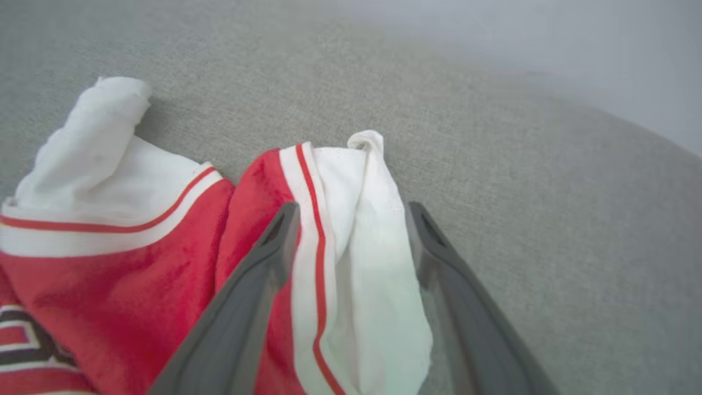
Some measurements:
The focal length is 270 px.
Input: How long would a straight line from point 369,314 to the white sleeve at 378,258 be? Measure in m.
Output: 0.025
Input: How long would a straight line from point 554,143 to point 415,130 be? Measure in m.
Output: 0.108
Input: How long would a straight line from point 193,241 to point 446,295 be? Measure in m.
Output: 0.123
